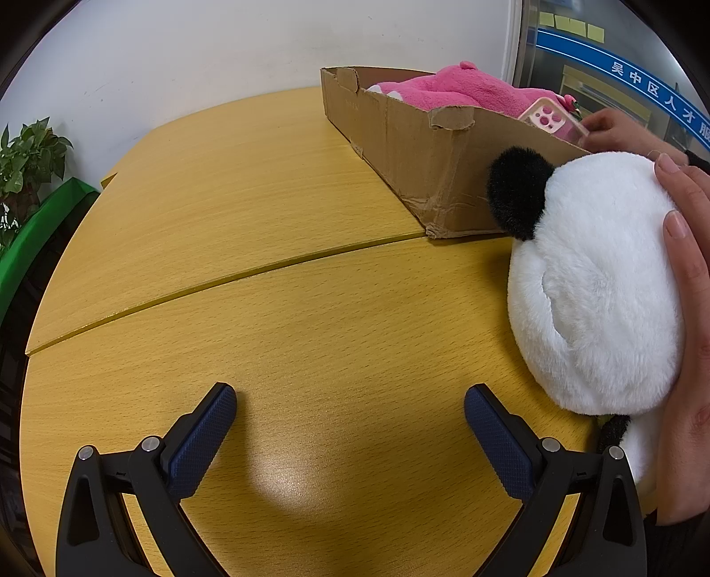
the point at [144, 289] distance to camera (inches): 5.8
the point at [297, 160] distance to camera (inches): 9.7
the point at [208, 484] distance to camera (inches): 3.5
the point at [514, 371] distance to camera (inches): 5.0
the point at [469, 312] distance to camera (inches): 5.8
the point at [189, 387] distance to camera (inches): 4.5
